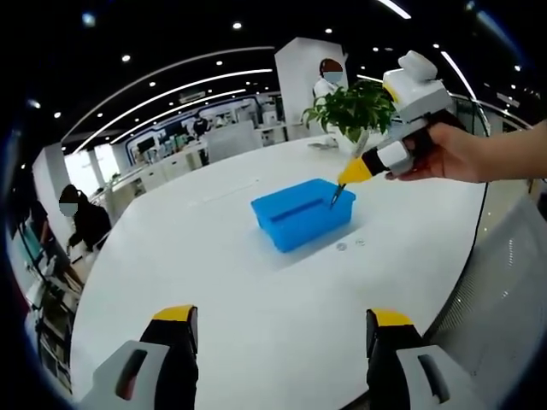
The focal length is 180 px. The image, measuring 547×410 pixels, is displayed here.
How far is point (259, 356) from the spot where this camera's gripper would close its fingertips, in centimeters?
11.1

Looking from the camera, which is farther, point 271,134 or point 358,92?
point 271,134

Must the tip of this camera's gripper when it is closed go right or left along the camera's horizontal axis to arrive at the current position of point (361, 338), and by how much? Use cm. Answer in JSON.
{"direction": "right", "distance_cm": 8.4}

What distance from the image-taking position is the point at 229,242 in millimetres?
349

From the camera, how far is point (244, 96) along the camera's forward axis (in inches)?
166.21

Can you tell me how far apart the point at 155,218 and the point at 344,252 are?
0.607 meters

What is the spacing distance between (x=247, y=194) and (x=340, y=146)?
534 mm

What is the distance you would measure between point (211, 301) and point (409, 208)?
432 mm

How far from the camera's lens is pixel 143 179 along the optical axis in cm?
197.2

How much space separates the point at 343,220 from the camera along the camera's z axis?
1.079 ft

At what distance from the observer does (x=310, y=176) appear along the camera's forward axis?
22.06 inches

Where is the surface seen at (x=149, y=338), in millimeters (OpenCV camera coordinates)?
(-63, 55, 53)

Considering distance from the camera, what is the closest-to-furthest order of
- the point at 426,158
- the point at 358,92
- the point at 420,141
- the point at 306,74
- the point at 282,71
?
the point at 420,141
the point at 426,158
the point at 358,92
the point at 306,74
the point at 282,71

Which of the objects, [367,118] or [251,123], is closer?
[367,118]

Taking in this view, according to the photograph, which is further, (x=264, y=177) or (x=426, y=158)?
(x=264, y=177)

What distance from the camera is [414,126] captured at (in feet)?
0.431

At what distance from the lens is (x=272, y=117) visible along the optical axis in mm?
3127

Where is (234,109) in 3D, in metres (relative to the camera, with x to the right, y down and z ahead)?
(-1.408, -3.226, 4.359)

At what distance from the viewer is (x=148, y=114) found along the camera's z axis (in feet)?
11.034

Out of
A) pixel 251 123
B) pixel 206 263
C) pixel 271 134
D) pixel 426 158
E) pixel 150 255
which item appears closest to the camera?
pixel 426 158

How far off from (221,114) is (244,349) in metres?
5.501

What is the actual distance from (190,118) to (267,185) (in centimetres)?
512.8

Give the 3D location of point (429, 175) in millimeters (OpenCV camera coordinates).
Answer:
(193, -61, 176)

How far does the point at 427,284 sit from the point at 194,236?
0.466 meters

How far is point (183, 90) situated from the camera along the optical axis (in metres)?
3.421

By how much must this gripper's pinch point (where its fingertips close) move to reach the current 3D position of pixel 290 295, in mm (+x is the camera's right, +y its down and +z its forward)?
(6, 41, 115)

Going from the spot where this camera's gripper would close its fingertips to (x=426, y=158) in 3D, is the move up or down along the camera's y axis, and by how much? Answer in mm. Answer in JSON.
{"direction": "up", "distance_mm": 136}
